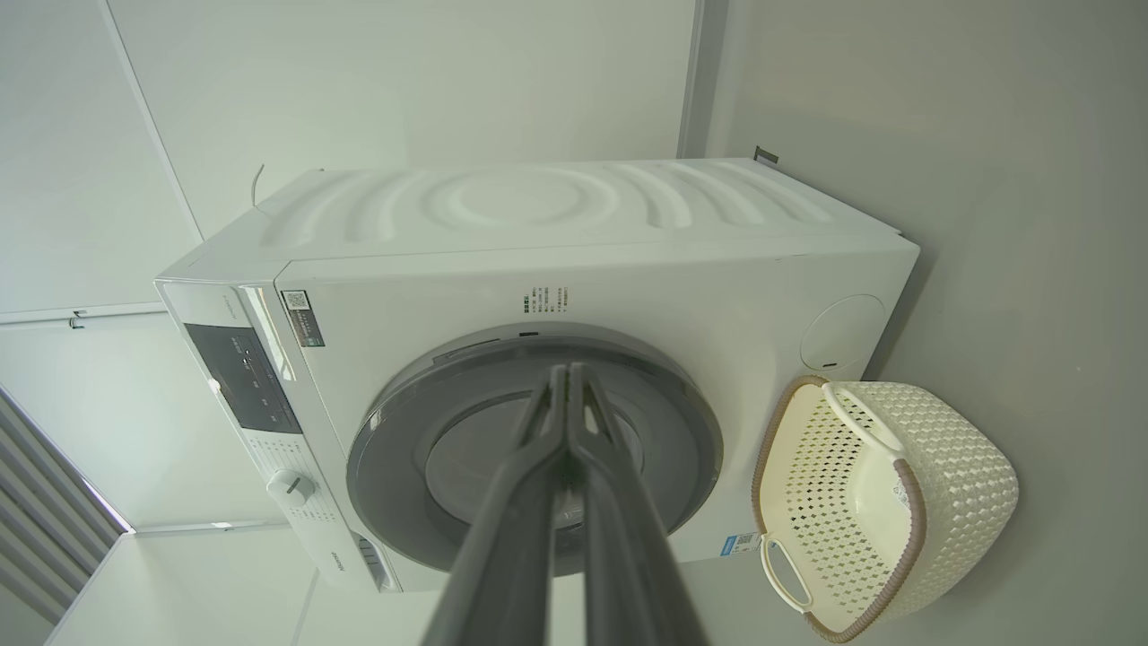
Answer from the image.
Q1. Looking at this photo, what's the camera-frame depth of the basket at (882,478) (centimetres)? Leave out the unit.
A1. 58.6

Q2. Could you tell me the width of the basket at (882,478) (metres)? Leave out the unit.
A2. 0.314

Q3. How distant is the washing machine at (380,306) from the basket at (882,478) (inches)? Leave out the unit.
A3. 26.2

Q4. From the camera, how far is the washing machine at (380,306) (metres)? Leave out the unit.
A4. 0.428

